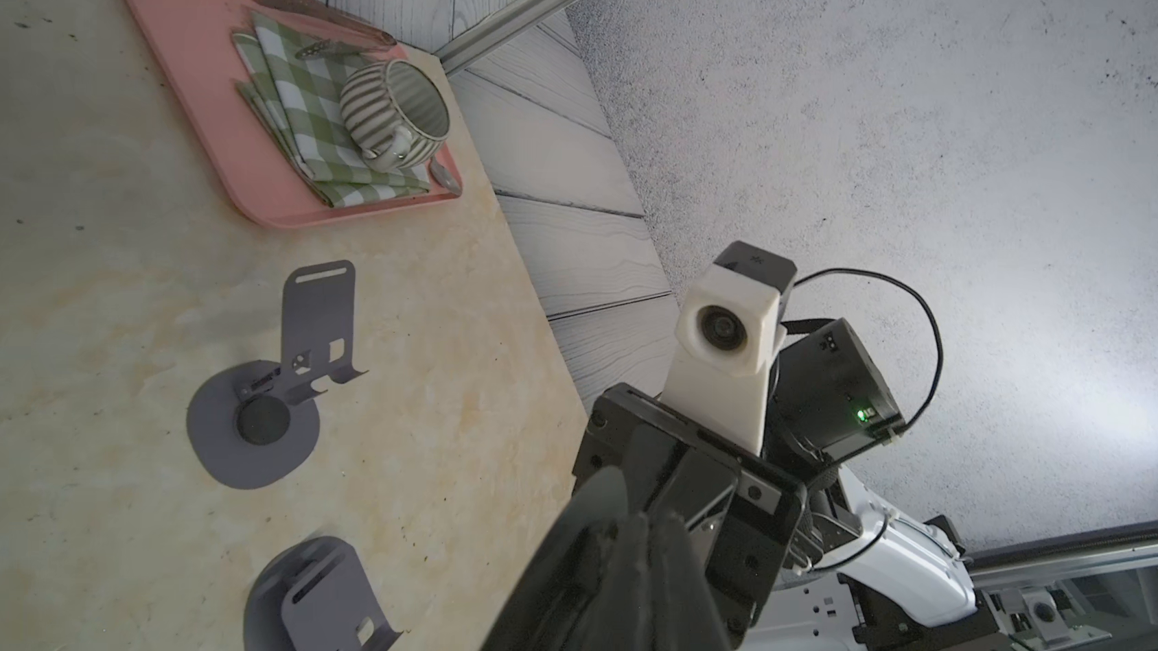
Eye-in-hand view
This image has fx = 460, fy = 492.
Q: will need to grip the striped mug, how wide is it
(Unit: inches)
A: 4.3 inches.
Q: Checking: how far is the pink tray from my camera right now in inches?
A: 14.8 inches.
